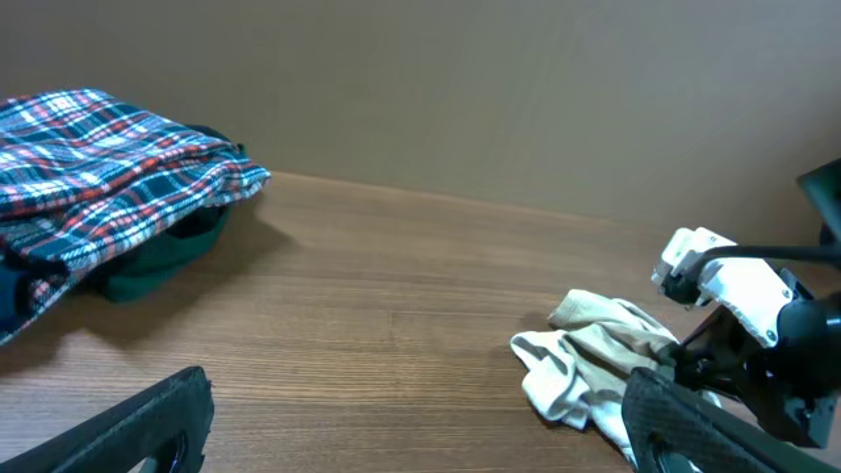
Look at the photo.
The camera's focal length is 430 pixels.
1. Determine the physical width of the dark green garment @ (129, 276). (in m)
0.036 m
